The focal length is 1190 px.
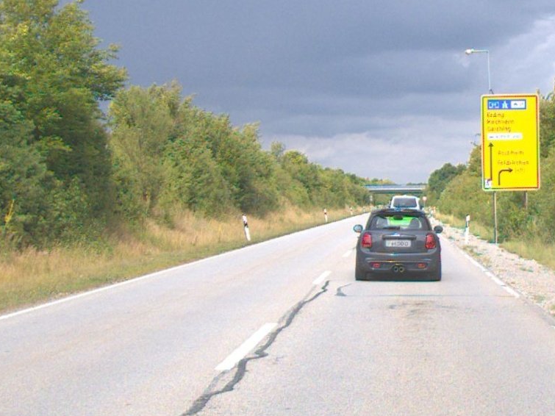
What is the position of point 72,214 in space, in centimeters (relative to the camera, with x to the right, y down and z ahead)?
(-567, 18, 3421)

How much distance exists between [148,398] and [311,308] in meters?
8.14

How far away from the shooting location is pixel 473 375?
10.5 meters

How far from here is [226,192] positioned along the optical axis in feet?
224

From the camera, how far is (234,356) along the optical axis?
468 inches

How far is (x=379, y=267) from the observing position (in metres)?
22.6

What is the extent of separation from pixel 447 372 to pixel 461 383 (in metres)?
0.65

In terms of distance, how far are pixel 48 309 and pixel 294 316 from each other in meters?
3.69

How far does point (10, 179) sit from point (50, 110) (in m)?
3.64

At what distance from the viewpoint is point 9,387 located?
10.2m

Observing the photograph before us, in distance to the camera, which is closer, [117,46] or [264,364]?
[264,364]

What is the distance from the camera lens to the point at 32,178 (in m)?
32.0

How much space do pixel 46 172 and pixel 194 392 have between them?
889 inches

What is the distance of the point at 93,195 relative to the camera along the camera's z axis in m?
38.1

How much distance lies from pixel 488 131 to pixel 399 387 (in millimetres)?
40030

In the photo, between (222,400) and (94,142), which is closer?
(222,400)

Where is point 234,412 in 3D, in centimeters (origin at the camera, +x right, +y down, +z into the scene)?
(-30, 141, 871)

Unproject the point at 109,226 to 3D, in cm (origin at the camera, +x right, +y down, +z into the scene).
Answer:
(-548, 56, 4019)

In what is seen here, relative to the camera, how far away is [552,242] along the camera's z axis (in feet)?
136

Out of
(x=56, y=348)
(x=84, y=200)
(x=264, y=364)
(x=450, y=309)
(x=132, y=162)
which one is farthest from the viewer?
(x=132, y=162)

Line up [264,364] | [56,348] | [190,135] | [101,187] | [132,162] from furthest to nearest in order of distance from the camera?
[190,135] → [132,162] → [101,187] → [56,348] → [264,364]

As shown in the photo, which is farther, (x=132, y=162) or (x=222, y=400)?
(x=132, y=162)

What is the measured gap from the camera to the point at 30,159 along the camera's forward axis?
31847mm
